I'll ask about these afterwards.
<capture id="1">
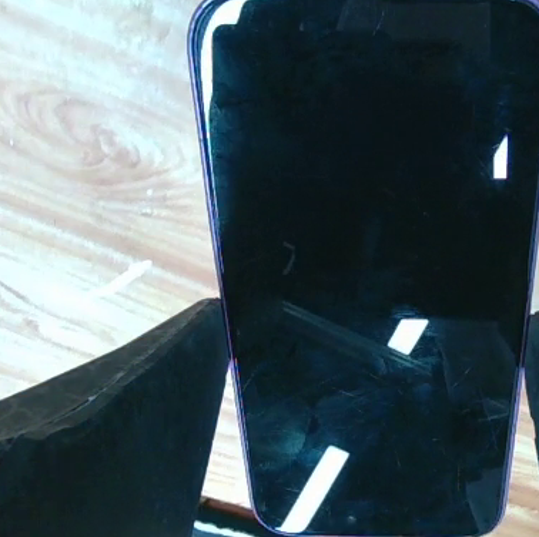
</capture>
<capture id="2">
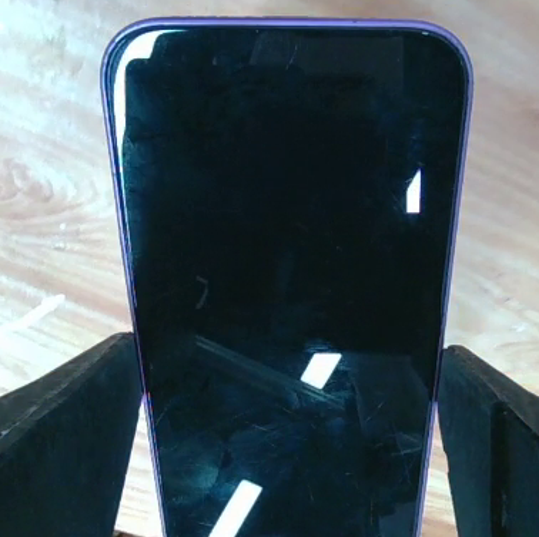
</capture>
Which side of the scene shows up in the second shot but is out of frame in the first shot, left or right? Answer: right
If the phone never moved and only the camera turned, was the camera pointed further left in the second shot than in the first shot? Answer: no
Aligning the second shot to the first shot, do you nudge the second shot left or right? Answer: right
